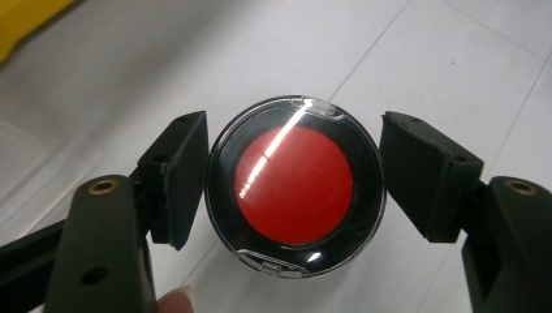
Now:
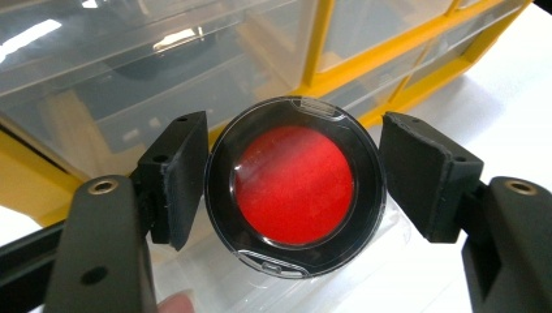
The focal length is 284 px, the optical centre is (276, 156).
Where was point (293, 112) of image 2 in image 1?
moved
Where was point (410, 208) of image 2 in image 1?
on the gripper
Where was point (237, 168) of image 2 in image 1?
moved
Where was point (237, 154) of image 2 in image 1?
moved
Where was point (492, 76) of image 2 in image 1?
out of view
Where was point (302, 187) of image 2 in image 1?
moved
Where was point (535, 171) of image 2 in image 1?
out of view
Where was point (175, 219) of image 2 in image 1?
on the gripper
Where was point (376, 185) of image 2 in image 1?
on the gripper
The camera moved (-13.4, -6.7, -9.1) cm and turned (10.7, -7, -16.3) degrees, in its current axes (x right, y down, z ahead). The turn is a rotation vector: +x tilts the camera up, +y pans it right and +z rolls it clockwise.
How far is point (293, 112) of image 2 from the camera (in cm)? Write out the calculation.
In image 1: it moved, so can't triangulate
Estimated depth: about 8.6 cm
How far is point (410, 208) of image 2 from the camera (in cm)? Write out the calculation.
In image 1: it moves with the camera, so can't triangulate
Estimated depth: about 8.7 cm
